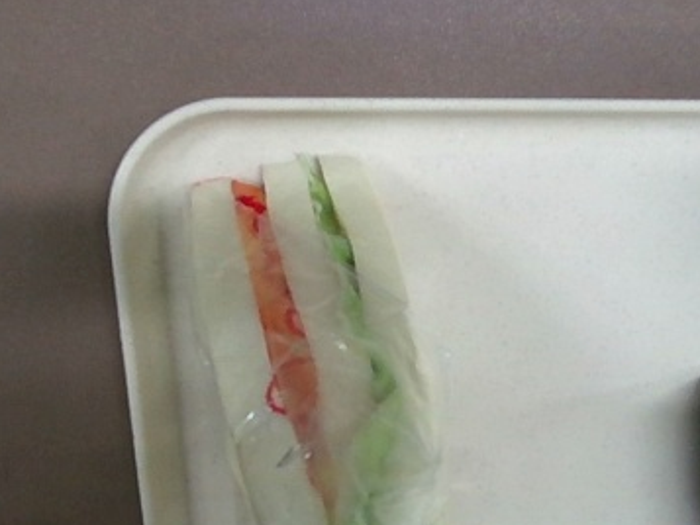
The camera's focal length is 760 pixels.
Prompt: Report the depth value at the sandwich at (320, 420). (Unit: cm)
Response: 15 centimeters

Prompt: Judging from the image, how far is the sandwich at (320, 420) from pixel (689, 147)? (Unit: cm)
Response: 15 centimeters

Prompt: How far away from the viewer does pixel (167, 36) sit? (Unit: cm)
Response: 22 centimeters

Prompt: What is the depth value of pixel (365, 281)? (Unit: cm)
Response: 17 centimeters

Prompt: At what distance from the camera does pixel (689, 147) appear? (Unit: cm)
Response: 22 centimeters

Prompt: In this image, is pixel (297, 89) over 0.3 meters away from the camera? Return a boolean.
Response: false

